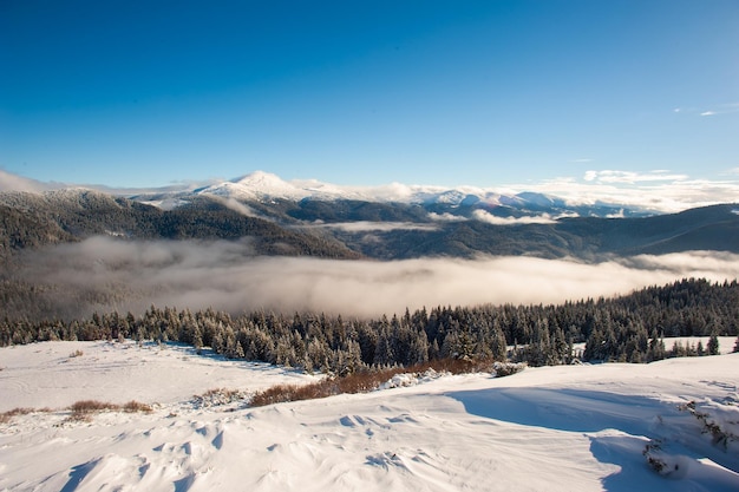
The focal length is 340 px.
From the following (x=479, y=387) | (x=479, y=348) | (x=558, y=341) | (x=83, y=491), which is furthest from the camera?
(x=558, y=341)

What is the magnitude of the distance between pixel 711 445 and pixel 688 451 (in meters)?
0.38

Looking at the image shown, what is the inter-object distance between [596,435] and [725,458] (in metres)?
1.83

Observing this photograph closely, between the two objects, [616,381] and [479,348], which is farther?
[479,348]

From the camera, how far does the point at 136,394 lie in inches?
1259

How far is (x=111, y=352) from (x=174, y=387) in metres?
22.8

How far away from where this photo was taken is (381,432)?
8367 mm

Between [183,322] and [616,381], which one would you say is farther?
[183,322]

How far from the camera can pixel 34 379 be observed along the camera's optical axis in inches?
1463

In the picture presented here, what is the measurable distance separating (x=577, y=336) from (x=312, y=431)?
85.7 meters

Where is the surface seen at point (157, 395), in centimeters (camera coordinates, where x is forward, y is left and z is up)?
(3175, 1952, -1381)

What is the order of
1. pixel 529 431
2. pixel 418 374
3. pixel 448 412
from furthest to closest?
1. pixel 418 374
2. pixel 448 412
3. pixel 529 431

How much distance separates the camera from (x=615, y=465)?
6.05 meters

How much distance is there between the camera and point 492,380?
13.4m

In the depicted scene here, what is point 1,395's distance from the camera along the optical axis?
3247 cm

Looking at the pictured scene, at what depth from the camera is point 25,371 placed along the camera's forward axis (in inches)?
1597

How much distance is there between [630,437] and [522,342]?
77.6m

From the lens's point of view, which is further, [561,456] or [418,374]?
[418,374]

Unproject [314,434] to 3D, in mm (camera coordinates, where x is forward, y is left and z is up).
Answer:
(8734, 1391, -4787)

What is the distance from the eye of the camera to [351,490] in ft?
19.5

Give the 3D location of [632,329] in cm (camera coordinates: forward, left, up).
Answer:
(6438, -4906, -1566)

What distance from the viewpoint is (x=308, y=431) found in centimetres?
907

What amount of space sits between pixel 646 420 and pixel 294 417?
867 cm
